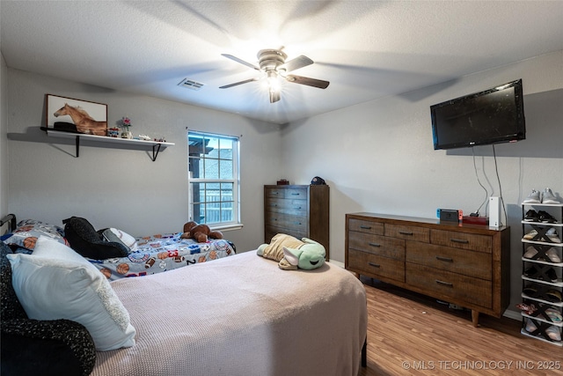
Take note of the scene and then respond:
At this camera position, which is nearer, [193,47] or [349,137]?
[193,47]

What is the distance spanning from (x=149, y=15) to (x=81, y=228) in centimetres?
187

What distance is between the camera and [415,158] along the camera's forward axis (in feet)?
10.4

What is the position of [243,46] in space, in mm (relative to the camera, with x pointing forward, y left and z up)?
(2141, 324, 1199)

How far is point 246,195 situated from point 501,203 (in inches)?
133

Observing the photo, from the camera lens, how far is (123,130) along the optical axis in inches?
125

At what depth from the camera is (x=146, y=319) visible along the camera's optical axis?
1214 mm

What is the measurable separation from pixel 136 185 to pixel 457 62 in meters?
3.88

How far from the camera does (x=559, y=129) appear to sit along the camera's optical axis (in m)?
2.27

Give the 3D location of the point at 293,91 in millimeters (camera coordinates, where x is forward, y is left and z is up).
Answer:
(3176, -149, 1215)

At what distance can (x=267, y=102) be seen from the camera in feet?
11.9

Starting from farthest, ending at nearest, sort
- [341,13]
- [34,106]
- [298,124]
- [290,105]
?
1. [298,124]
2. [290,105]
3. [34,106]
4. [341,13]

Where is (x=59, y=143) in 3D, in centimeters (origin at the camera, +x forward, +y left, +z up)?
(282, 248, 50)

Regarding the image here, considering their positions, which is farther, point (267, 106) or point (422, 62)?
point (267, 106)

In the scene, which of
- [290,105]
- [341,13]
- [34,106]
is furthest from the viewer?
[290,105]

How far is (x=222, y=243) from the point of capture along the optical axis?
3.06 metres

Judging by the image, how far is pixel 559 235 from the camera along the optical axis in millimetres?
2246

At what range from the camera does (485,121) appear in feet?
7.73

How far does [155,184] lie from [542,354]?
4255 mm

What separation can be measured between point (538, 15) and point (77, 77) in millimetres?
4133

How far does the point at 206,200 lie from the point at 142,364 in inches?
127

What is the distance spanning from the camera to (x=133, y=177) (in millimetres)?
3305

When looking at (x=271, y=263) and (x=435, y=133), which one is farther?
(x=435, y=133)
